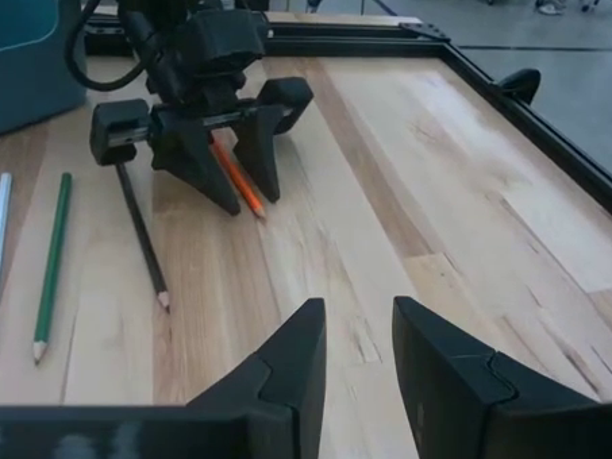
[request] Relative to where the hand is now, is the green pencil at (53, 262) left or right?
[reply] left
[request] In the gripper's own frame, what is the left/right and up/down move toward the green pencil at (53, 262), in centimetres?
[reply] left 18.5, down 6.0
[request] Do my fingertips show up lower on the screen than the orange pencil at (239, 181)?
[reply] yes
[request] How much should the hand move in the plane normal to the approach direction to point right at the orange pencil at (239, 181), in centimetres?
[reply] left 7.7, down 3.1
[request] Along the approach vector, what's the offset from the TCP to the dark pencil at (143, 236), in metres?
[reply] 0.197
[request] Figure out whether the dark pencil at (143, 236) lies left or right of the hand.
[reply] left
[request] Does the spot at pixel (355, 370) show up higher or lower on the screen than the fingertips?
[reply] lower
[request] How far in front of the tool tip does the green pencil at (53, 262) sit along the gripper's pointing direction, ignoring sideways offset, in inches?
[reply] 6.5
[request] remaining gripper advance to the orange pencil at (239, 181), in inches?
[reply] 10.6
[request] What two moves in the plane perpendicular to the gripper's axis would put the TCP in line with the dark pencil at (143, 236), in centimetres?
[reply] left 13.6, down 5.4
